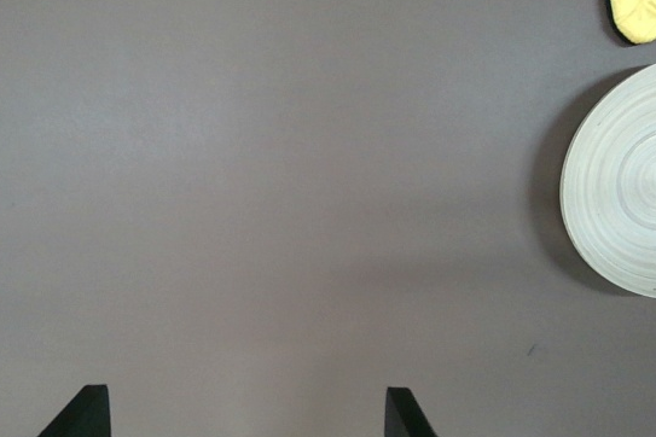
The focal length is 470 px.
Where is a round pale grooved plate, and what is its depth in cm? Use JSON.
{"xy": [609, 184], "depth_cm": 59.4}
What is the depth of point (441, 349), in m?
0.66
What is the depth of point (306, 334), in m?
0.67
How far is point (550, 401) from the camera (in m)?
0.67
